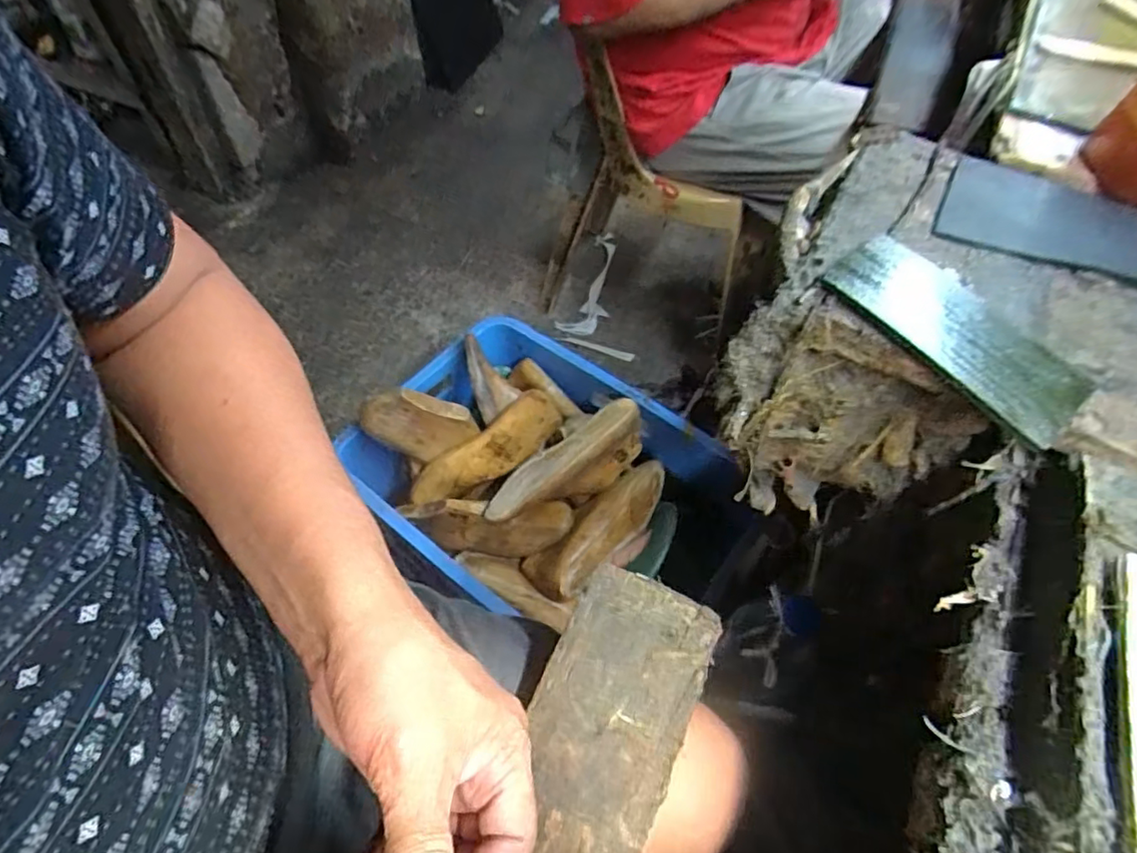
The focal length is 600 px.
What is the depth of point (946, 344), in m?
0.34
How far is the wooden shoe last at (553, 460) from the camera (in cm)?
78.5
